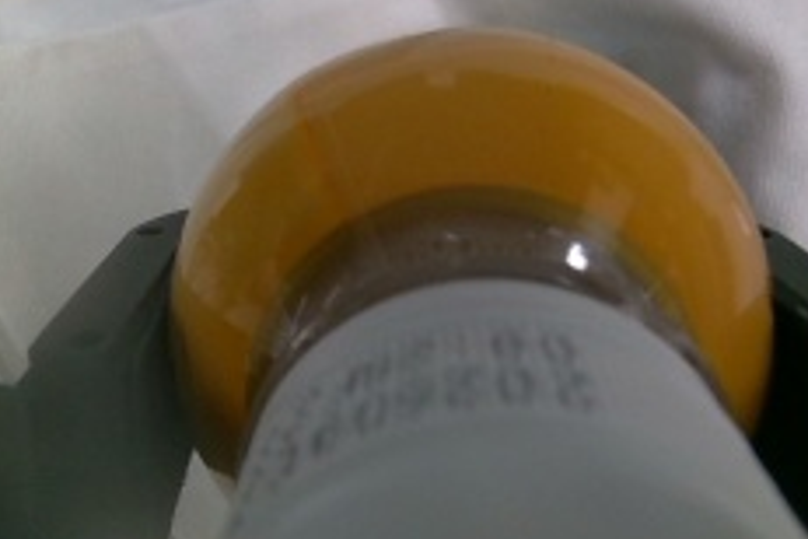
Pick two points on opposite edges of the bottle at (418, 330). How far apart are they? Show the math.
Real span ~ 6.3 cm
Endpoints: (180, 330), (771, 330)
Span in the image = 771 - 180 = 591 px
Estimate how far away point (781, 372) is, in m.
0.083
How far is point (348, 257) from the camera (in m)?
0.075
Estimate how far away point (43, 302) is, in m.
0.168
